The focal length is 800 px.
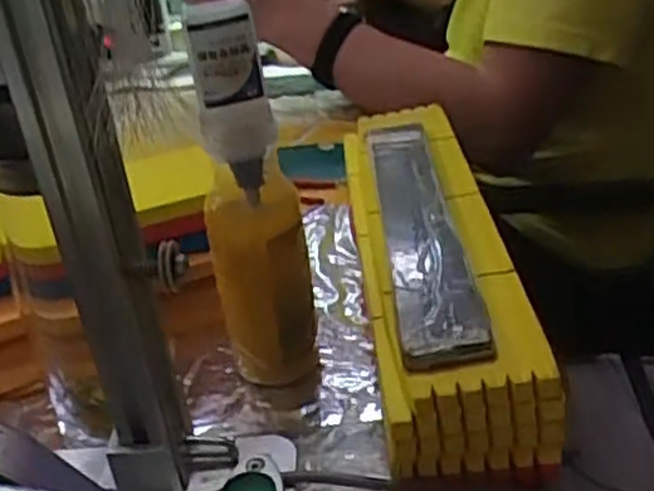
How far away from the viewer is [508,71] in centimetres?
77.4

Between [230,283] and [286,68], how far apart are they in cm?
61.6

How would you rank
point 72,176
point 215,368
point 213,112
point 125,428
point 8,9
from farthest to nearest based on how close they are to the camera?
point 215,368, point 213,112, point 125,428, point 72,176, point 8,9

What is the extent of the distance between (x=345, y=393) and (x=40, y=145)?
252 mm

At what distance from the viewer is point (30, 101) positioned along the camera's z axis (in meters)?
0.270

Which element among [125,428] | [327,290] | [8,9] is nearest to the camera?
[8,9]

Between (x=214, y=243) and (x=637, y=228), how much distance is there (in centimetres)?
70.1

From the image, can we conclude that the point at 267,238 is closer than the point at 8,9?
No

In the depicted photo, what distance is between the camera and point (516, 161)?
2.907 feet

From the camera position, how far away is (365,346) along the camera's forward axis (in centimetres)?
50.4

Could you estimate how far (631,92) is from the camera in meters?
0.830

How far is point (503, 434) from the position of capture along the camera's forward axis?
0.367 meters

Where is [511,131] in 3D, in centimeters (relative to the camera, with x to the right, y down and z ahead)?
(19.3, -11.9, 83.7)

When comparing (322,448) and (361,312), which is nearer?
(322,448)

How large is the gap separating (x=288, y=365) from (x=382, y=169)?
0.175 m

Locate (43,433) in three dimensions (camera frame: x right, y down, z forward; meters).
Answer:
(-0.164, 0.109, 0.462)

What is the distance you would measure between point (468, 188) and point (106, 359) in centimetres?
28.1

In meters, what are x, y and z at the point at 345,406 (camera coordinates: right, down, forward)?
(0.011, 0.093, 0.461)

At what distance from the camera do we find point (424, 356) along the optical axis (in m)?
0.373

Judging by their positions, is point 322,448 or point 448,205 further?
point 448,205

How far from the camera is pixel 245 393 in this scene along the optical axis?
0.479m

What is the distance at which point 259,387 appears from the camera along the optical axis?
0.480m

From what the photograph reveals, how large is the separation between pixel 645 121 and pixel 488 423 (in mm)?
605
